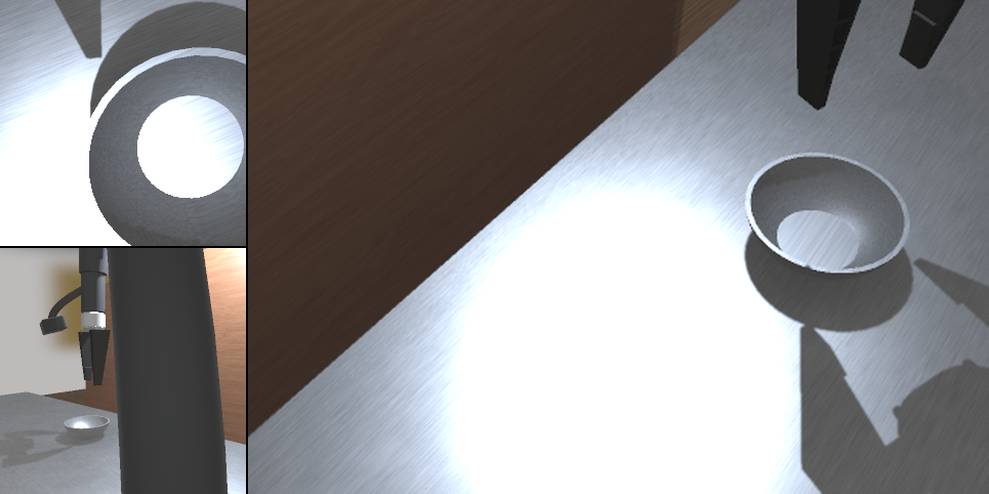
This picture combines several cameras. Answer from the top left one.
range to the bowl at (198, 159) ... 21.6cm.
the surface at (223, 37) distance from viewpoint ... 20.8cm.
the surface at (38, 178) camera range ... 22.4cm.
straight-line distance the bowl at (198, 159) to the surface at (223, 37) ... 5.6cm.
